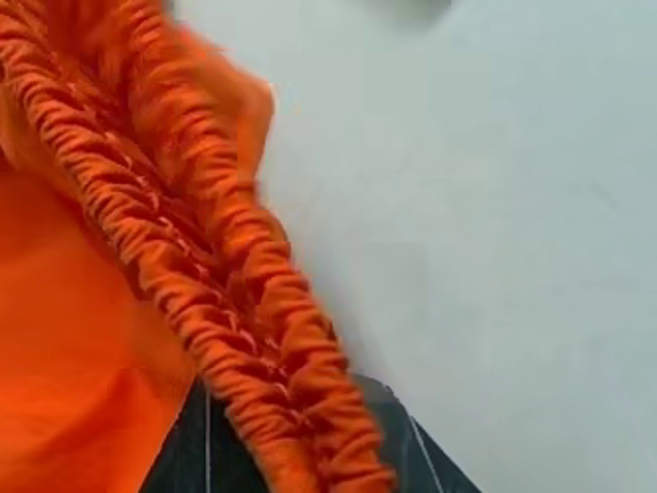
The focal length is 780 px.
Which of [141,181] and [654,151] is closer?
[141,181]

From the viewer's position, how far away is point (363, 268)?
19.9 cm

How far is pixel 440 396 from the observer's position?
7.08 inches

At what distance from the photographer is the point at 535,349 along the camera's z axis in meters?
0.186

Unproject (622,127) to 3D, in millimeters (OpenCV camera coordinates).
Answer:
(78, -31, 225)

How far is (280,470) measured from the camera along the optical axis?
0.204 ft

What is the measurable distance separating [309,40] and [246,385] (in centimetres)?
19.9

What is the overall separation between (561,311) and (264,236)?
139 mm

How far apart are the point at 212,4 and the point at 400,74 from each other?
0.224ft

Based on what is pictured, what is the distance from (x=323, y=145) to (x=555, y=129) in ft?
0.204

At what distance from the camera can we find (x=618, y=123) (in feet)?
0.741

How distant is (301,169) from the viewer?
219 millimetres

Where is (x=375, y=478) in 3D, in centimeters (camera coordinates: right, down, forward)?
(0.4, 1.9, 6.3)

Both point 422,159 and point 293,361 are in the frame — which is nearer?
point 293,361

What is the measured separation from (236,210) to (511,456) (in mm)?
123

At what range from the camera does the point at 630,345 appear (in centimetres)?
18.7

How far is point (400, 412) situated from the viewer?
69 millimetres

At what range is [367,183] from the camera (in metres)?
0.215

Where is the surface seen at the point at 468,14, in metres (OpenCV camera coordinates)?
(0.041, -0.070, 0.253)
